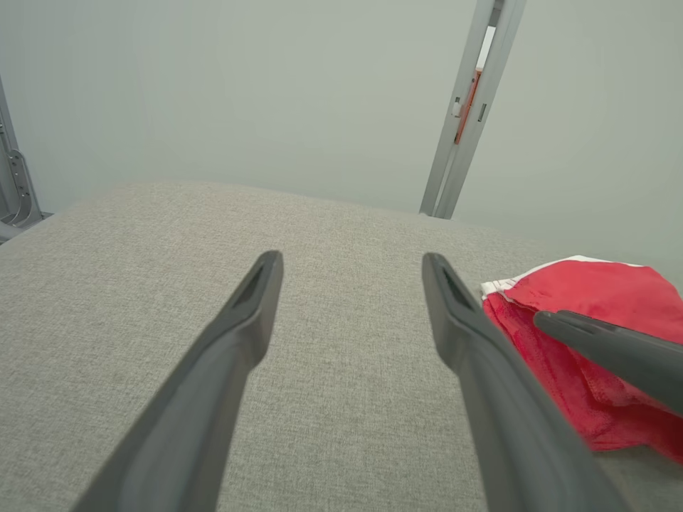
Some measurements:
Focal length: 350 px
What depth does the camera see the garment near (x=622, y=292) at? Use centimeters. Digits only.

26.3

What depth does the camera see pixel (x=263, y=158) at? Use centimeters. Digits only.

78.5

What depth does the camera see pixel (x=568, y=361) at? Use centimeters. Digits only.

23.5

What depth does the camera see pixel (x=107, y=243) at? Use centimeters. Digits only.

33.6

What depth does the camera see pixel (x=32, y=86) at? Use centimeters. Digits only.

73.1

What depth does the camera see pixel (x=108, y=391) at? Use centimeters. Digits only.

21.2

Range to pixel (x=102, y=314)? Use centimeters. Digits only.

25.9

